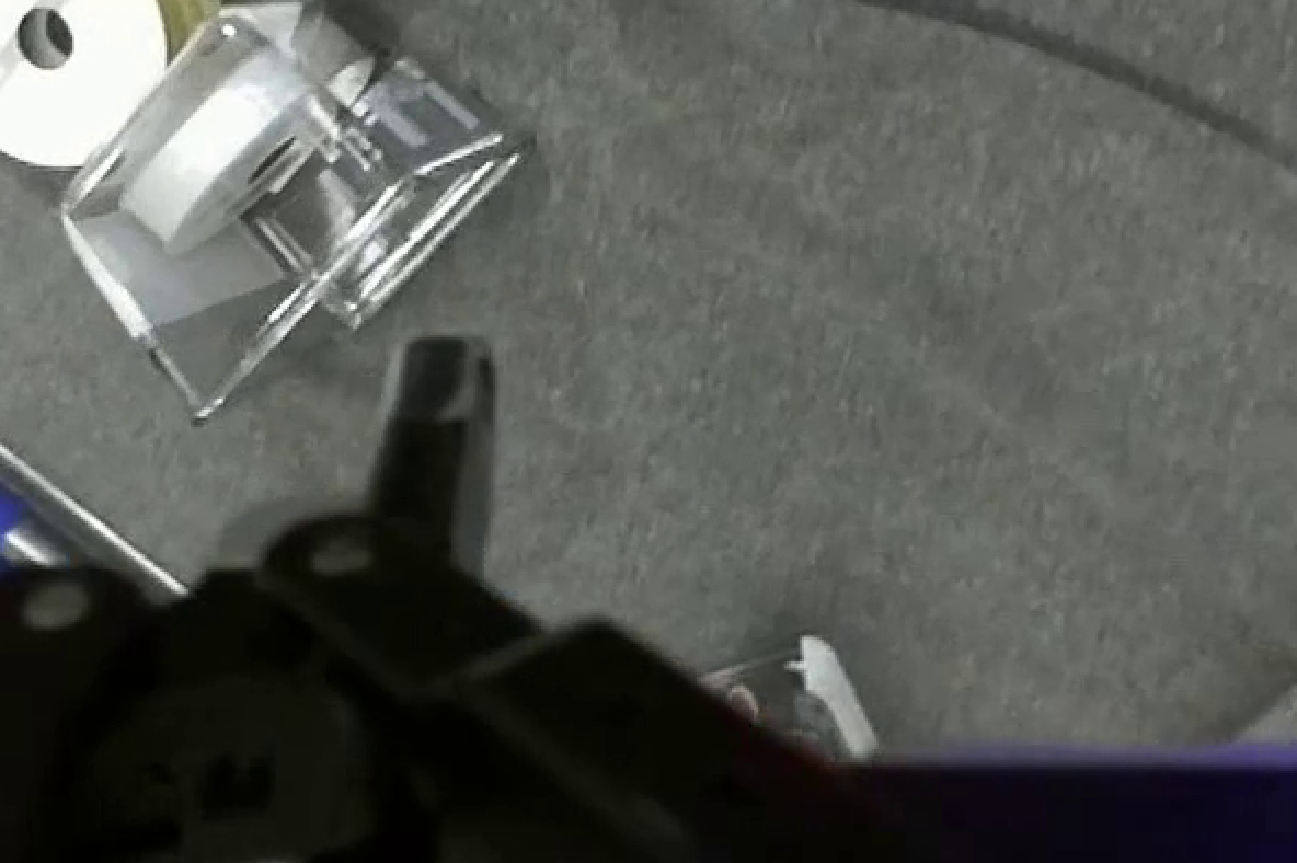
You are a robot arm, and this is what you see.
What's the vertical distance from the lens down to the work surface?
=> 479 mm.
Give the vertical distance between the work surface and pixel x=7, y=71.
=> 21 mm.
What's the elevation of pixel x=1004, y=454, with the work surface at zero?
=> 0 mm.
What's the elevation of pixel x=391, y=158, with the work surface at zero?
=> 79 mm.
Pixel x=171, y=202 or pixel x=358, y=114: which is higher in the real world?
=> Pixel x=171, y=202.
